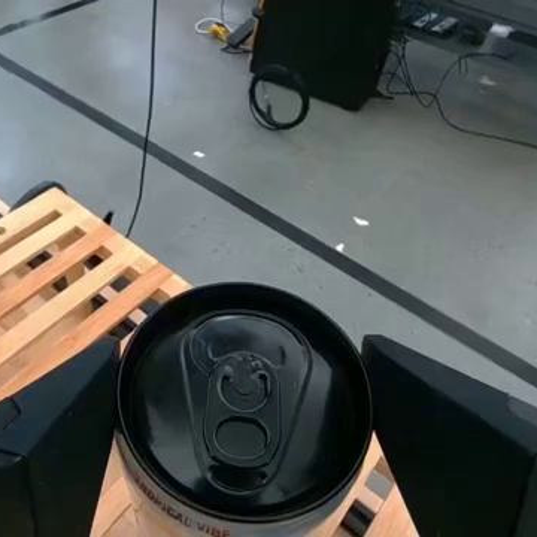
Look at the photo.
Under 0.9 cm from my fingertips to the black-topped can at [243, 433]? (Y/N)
N
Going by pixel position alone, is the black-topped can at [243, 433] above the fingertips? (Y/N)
N
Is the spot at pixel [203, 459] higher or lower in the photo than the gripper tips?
lower
